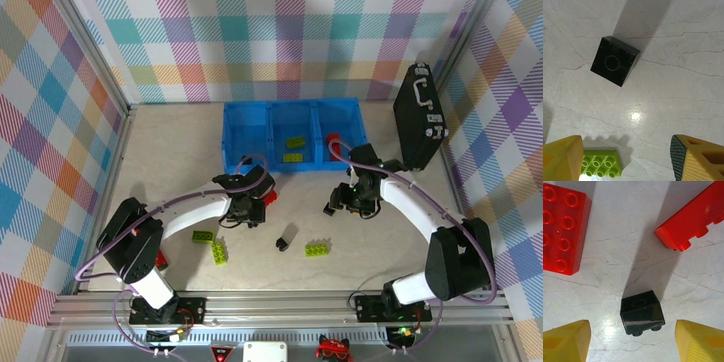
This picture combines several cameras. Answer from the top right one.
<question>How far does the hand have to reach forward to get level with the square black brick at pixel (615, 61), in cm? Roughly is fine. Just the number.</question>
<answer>7</answer>
